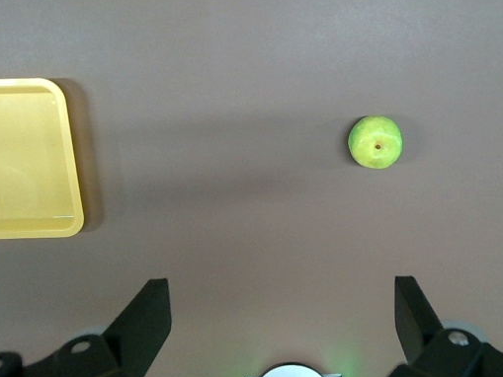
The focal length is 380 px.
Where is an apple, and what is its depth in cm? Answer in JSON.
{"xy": [376, 141], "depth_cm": 56.4}
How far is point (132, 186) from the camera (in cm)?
64.7
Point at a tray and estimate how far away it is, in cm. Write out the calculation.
Location: (34, 158)
Edge pixels: (37, 78), (37, 238)
Size in the image = 238 − 78 = 160 px
Actual size ≈ 26.8 cm
Distance from the camera = focal length × actual size / size in the image = 380 × 26.8 / 160 = 63.6 cm
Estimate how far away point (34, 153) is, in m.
0.630
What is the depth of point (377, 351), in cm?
71.9
